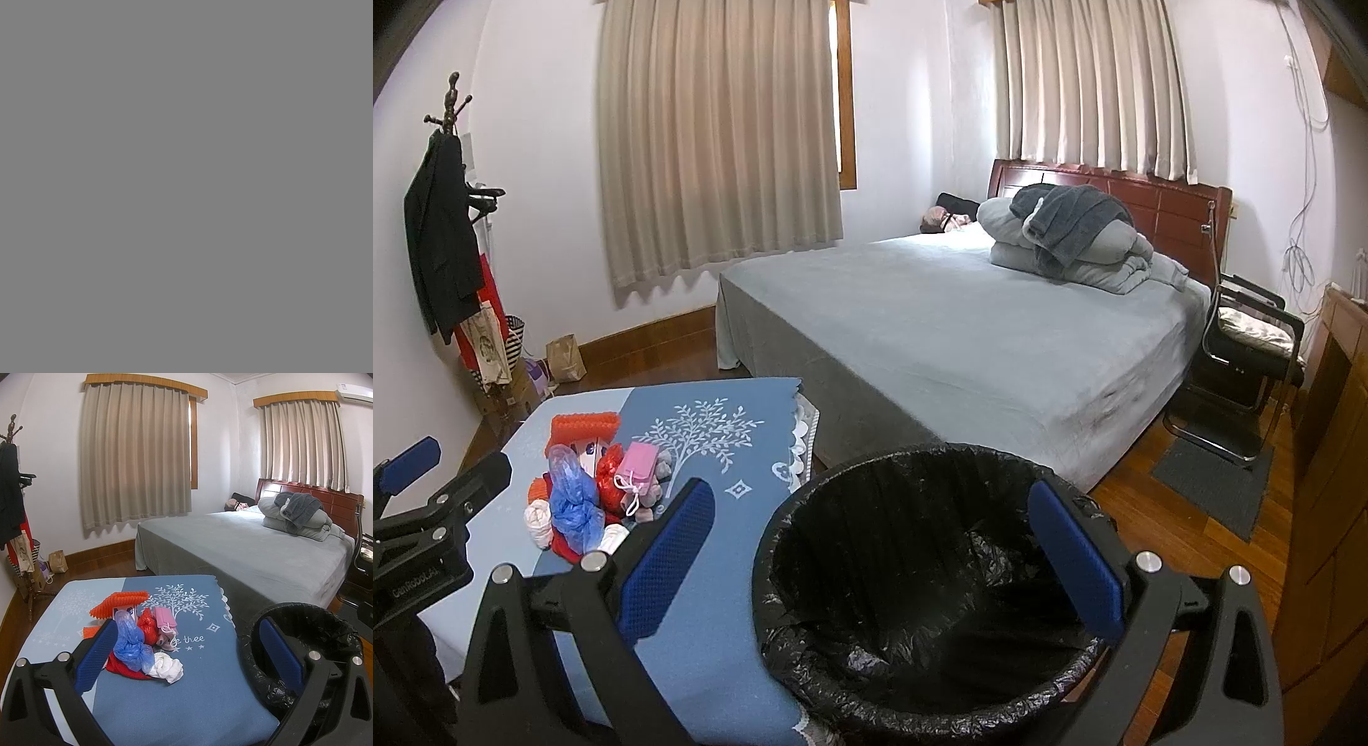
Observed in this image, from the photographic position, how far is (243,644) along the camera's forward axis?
327 millimetres

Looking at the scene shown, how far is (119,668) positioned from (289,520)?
5.308ft

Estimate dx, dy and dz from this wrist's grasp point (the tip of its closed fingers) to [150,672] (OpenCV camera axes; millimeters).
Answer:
(-66, 157, 129)

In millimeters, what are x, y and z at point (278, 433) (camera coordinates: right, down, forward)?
(1425, -2007, 1932)

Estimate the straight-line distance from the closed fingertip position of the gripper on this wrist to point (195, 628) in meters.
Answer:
0.307

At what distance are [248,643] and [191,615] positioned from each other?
175 millimetres

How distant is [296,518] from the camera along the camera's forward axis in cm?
127.2

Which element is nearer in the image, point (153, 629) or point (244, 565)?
point (153, 629)

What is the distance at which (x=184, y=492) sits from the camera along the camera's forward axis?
7.885ft

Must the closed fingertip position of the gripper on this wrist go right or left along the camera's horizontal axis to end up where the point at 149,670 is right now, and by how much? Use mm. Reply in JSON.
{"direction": "left", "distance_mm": 66}

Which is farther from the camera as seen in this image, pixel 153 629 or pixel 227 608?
pixel 227 608

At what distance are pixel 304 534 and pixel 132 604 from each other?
5.064ft

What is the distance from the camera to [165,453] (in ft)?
6.703

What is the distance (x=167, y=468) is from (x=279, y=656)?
2.474 metres

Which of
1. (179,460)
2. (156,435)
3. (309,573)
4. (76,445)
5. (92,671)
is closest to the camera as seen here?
(92,671)

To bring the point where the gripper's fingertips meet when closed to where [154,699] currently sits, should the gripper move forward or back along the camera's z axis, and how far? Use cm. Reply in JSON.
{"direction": "forward", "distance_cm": 10.5}

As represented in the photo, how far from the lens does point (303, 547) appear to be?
1.062 meters

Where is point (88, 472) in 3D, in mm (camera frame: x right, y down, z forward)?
(-1150, -1040, 1651)

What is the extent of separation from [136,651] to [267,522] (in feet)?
5.819

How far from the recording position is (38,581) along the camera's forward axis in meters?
1.289

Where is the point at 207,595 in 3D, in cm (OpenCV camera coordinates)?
(6.5, 11.1, 53.3)

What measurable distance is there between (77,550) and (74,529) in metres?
0.268

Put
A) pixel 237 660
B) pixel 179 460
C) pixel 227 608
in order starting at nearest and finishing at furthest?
pixel 237 660, pixel 227 608, pixel 179 460

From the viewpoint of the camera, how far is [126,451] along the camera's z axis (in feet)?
5.924

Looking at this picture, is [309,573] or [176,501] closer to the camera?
[309,573]

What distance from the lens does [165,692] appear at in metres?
0.247

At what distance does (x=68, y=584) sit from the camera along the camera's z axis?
0.588 m
